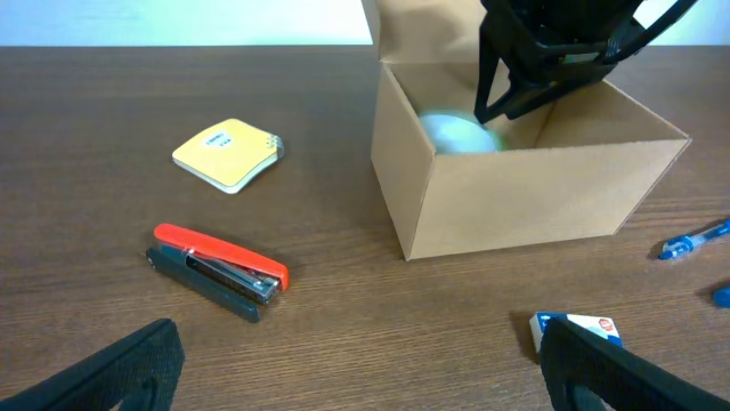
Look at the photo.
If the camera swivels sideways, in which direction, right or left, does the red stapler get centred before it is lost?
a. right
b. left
b

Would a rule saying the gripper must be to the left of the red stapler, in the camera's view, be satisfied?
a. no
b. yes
a

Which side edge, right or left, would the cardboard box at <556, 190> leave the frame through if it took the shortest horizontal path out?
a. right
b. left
a

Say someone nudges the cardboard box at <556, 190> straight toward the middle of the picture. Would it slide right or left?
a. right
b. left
b

